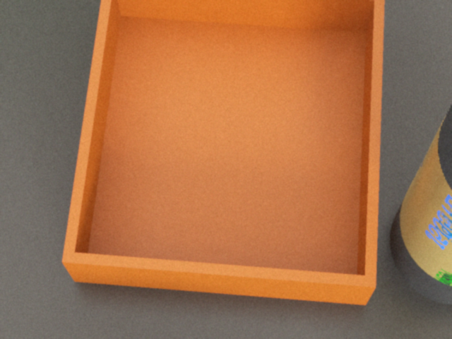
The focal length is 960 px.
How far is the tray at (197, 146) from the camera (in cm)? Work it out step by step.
True span ≈ 17.5 cm
Edge pixels: (80, 143), (379, 152)
Span in pixels = √((379 − 80)² + (152 − 143)²) = 299 px
Depth = focal length × true span ÷ span in pixels = 960 × 17.5 ÷ 299 = 56.2 cm
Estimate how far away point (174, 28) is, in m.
0.64
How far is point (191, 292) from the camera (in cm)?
57.5
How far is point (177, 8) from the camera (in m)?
0.62
